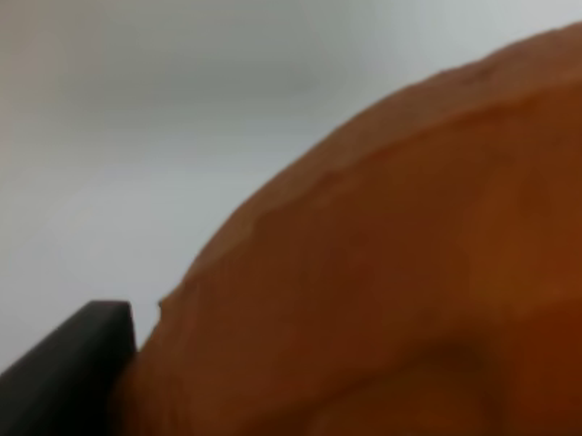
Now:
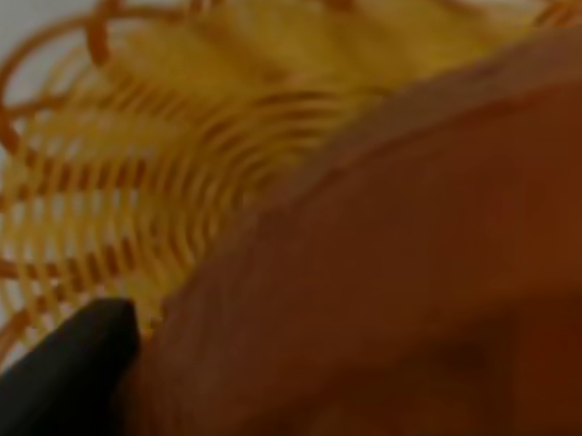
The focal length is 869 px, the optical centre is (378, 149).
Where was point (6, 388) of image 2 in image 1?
on the gripper
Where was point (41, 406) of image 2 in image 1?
on the gripper
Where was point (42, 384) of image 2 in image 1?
on the gripper
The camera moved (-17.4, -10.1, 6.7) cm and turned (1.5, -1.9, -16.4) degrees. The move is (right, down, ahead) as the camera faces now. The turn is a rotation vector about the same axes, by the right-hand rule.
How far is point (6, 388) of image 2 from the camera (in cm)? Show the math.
Same point in image 1: it moves with the camera, so can't triangulate
Depth by eye ~ 10.3 cm
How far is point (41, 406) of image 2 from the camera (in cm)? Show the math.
Same point in image 1: it moves with the camera, so can't triangulate
Depth by eye ~ 10.1 cm
